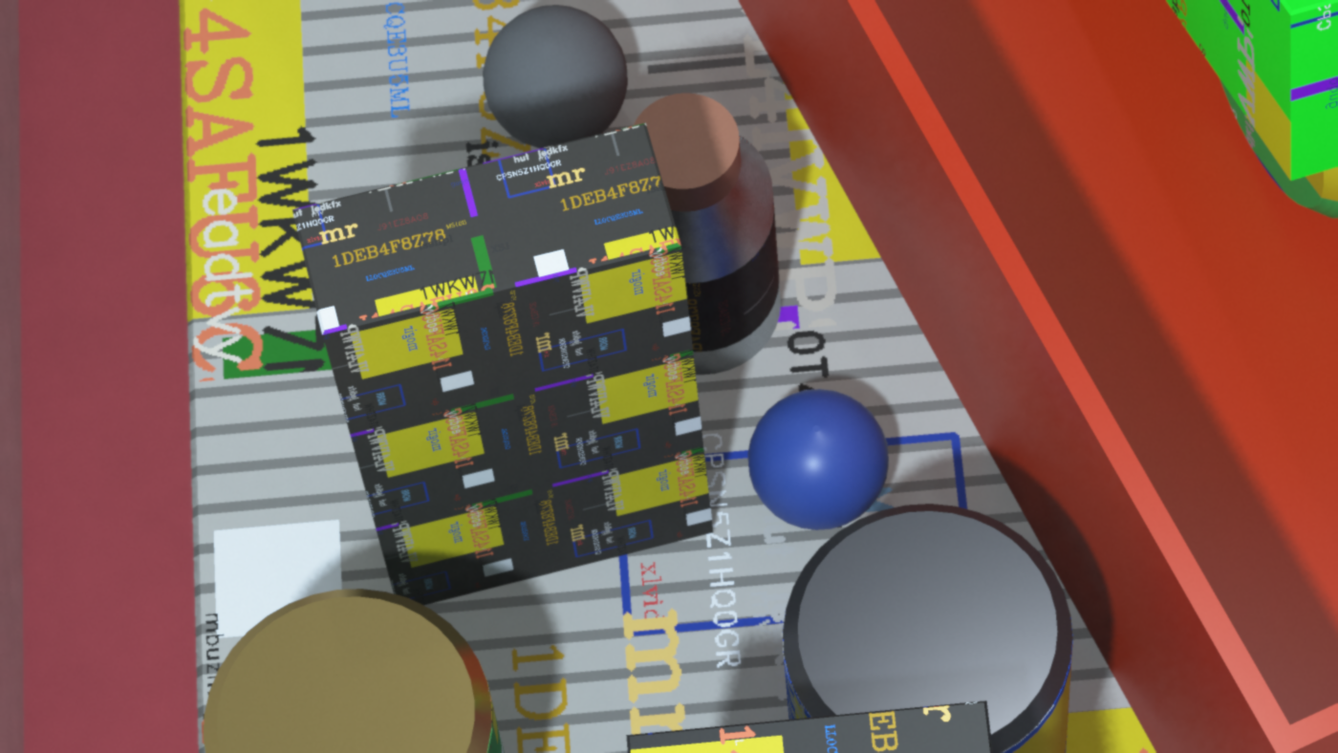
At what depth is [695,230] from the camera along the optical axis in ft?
4.050

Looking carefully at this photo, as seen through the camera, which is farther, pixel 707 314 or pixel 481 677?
pixel 707 314

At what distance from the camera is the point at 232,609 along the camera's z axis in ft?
4.189

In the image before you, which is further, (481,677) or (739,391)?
(739,391)

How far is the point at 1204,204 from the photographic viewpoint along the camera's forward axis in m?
1.314

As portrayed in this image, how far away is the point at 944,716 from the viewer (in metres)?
1.070

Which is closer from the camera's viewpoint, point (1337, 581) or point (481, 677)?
point (481, 677)

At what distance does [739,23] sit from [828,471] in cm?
17.3

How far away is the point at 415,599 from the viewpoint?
126.8cm

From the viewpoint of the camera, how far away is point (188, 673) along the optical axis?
7.448ft

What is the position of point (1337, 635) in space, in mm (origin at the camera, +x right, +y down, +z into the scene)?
(186, 72, 1251)

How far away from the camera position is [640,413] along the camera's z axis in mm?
1200

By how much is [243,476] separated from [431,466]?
115 millimetres

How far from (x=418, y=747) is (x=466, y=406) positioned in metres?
0.094

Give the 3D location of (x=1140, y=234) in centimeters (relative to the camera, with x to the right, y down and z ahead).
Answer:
(13.8, -4.1, 131.1)

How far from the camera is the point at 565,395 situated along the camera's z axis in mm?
1180

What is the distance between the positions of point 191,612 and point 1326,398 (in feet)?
3.596
